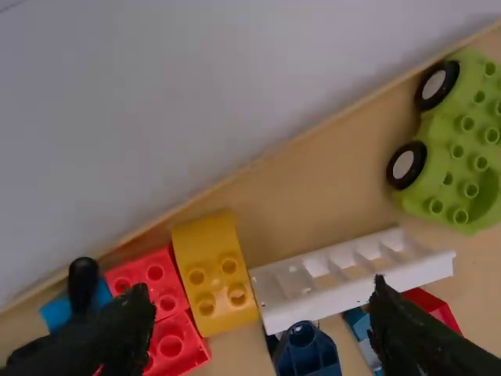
To push the blue block @ (305, 352) toward the yellow block @ (209, 258), should I put my hand on the right or left side of the blue block @ (305, 352), as seen from the camera?
A: left
B: right
B
To stop the blue block @ (305, 352) from being pushed sideways into the yellow block @ (209, 258), which side of the blue block @ (305, 352) should a stopper go on, right or left, as the camera sees it?
A: right
B: left
B
In a coordinate system for this image where y increases upward, would the blue block @ (305, 352) get a lower y value than the yellow block @ (209, 258)?
A: no
B: yes
B
